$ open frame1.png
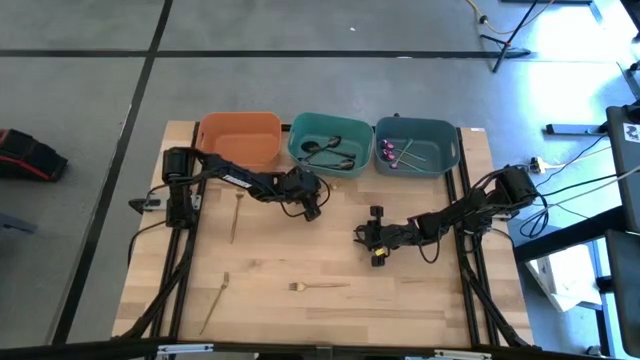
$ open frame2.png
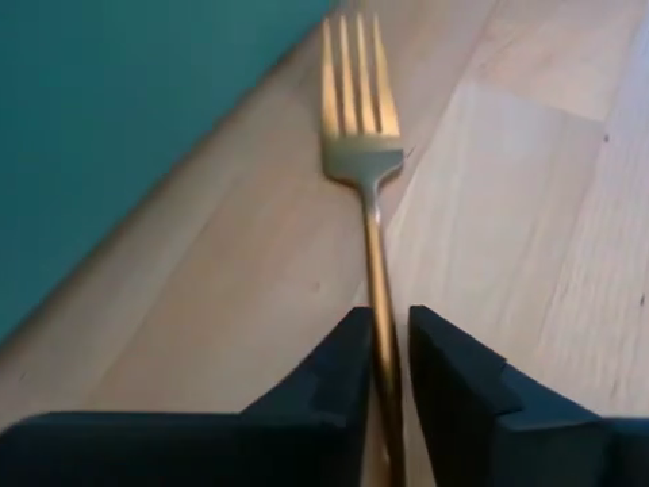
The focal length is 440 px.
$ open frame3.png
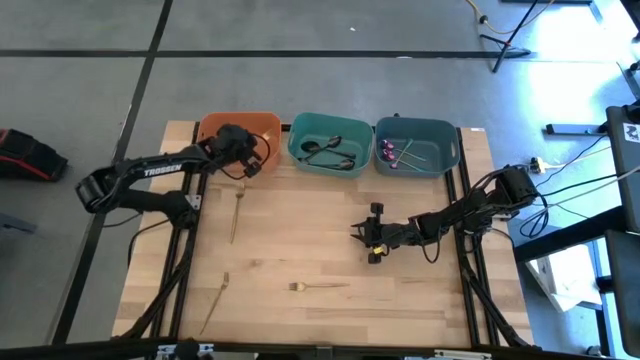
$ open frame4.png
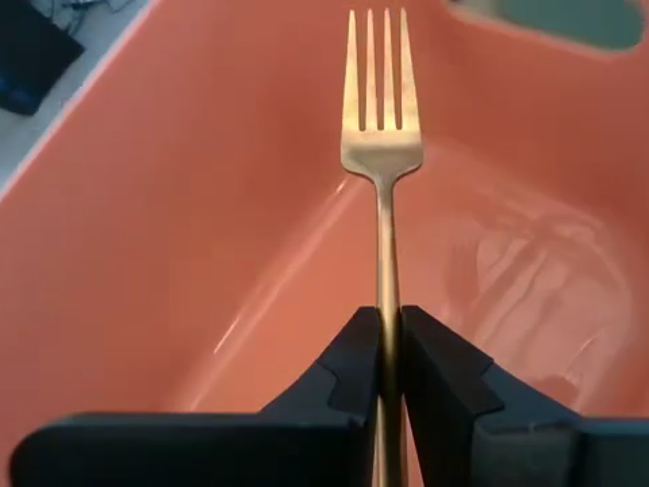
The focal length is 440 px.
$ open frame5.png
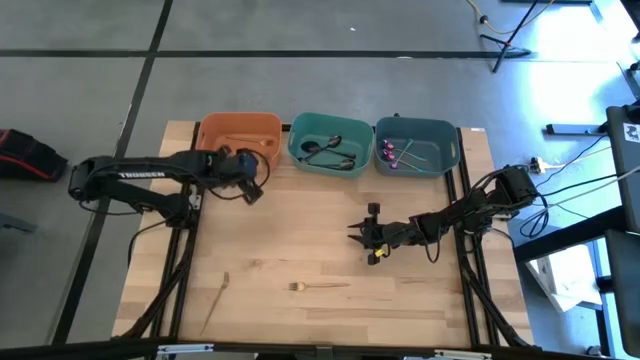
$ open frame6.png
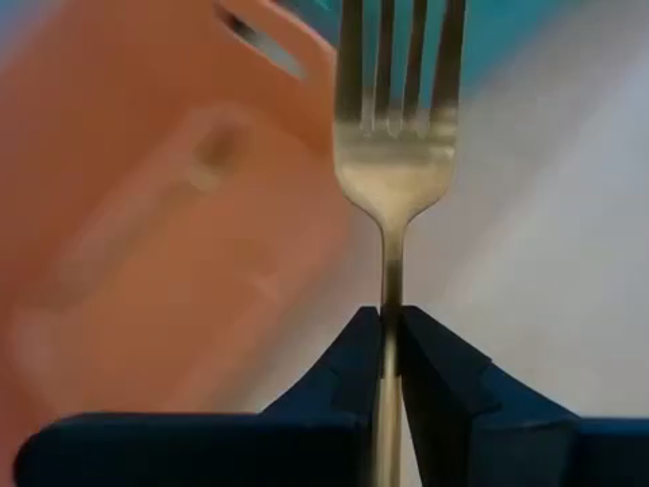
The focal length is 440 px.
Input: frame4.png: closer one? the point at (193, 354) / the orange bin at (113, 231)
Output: The orange bin at (113, 231).
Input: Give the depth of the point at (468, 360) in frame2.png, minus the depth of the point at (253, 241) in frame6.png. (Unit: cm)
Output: -19.9cm.
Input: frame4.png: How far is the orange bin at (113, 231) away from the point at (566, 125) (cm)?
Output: About 15.9cm.
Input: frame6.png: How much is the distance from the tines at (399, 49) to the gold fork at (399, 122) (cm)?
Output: About 1.6cm.
